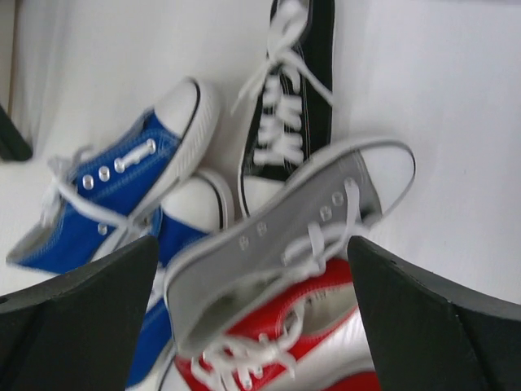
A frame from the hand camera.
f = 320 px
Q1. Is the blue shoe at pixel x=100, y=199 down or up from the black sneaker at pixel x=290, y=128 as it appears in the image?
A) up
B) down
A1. B

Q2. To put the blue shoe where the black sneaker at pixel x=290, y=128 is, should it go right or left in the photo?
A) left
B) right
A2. B

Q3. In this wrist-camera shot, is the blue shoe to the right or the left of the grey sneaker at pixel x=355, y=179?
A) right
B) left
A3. B

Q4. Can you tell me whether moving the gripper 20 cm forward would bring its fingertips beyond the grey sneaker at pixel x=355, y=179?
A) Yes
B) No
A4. A

